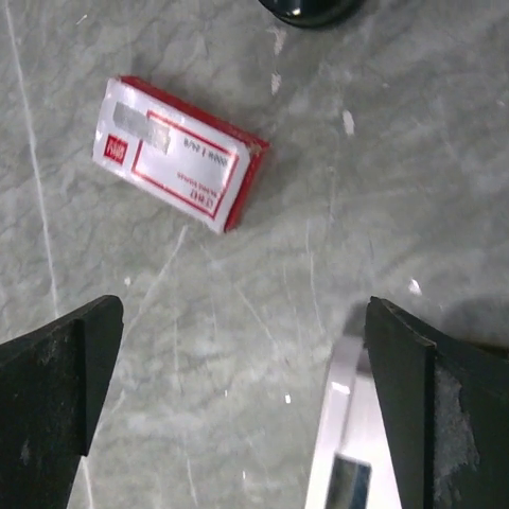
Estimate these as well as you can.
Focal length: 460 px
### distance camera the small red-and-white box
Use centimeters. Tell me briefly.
Along the camera's viewing axis, the small red-and-white box is 18.0 cm out.

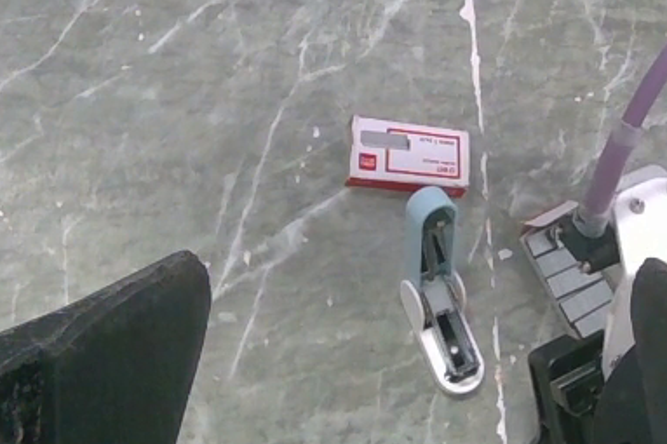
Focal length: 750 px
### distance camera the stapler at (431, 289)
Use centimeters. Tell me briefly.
Along the camera's viewing axis, the stapler at (431, 289) is 39.7 cm out.

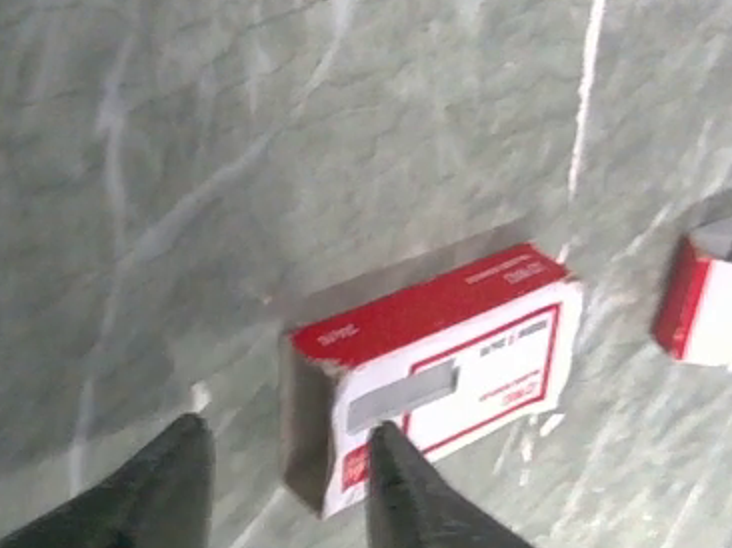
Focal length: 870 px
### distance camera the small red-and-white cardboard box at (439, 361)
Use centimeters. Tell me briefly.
Along the camera's viewing axis, the small red-and-white cardboard box at (439, 361) is 17.3 cm out.

